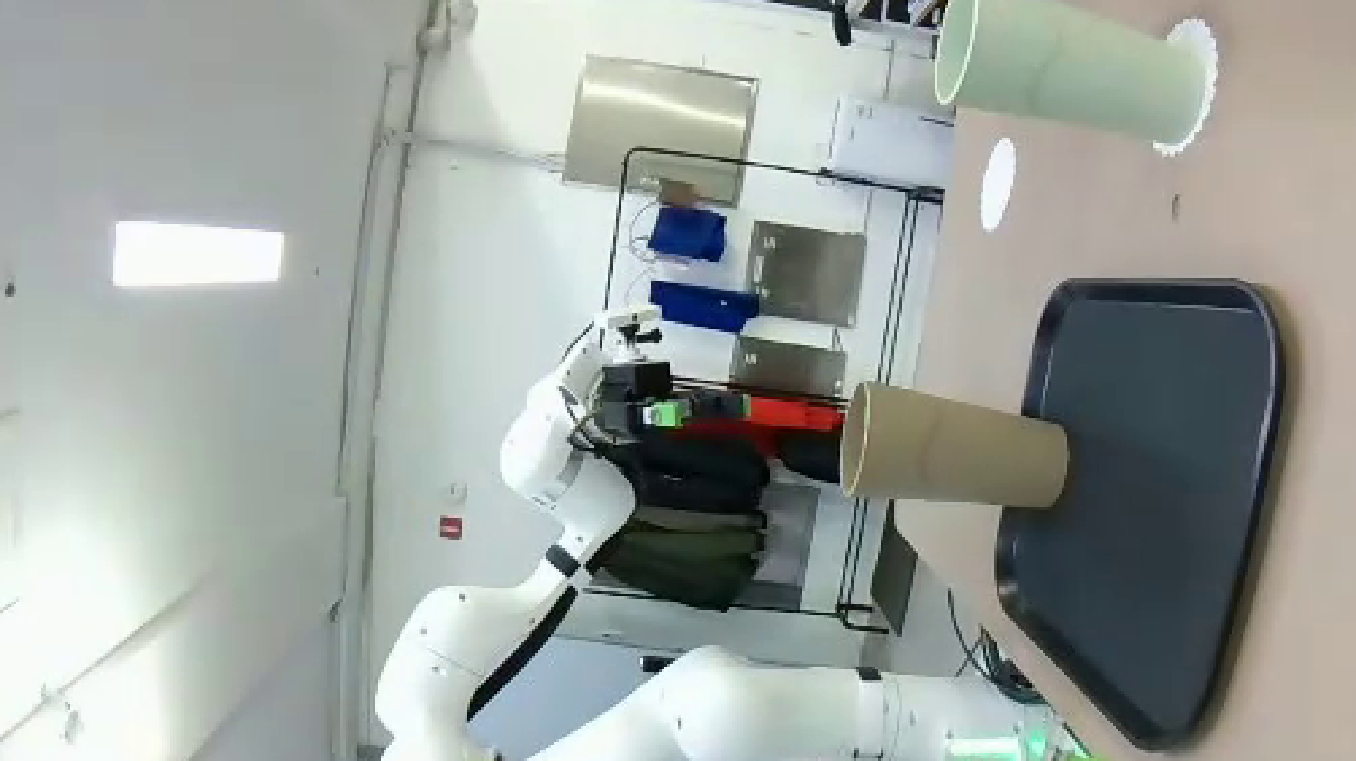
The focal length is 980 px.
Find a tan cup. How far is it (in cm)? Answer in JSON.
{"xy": [908, 446], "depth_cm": 66.8}
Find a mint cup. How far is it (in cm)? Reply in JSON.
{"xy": [1017, 49], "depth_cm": 50.3}
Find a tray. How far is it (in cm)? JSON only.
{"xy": [1162, 373], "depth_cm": 56.6}
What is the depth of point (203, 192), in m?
2.674
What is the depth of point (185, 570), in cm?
291.8
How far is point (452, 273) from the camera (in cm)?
428.1
